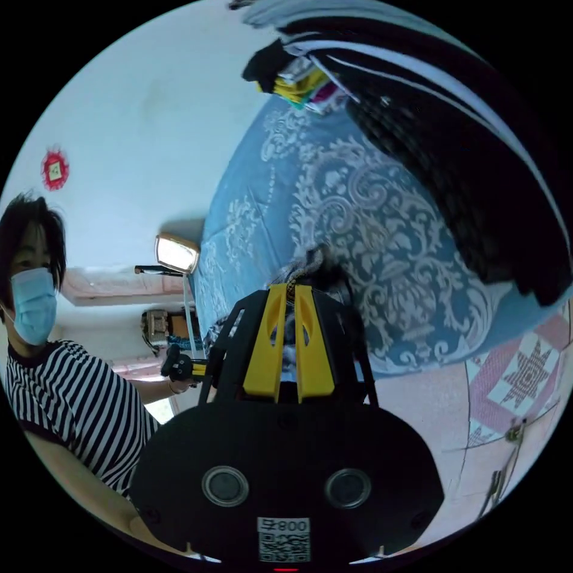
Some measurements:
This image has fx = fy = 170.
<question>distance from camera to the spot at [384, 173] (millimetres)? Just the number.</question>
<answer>190</answer>
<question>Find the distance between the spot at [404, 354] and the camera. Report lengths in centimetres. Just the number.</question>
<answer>17.8</answer>
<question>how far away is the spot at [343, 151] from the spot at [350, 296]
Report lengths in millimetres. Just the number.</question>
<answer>256</answer>
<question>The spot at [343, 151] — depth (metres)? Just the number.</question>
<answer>0.238</answer>
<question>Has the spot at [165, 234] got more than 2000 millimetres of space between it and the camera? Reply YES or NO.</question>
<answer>NO</answer>
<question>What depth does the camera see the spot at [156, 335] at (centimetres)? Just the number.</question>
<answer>212.1</answer>
